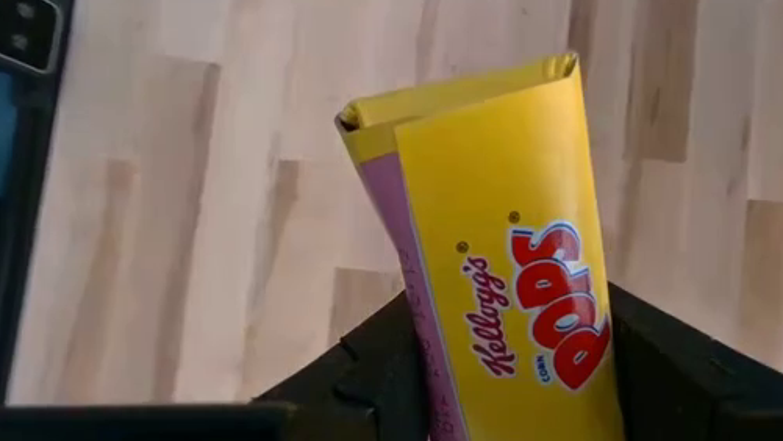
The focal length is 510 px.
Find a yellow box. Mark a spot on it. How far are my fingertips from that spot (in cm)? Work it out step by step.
Where the fingertips would meet: pixel (517, 296), depth ≈ 10.9 cm
Yellow box: pixel (468, 146), depth ≈ 7.3 cm
Forward = object depth − fingertip depth = 7.3 − 10.9 = -3.6 cm
Right of the fingertips ≈ -1.1 cm
Down from the fingertips ≈ -2.8 cm
Straight-line distance = √(forward² + right² + down²) = √((-3.6)² + (-1.1)² + (-2.8)²) = 4.7 cm
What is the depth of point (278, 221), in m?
0.319
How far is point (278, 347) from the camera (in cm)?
31.5
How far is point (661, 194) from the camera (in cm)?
33.7
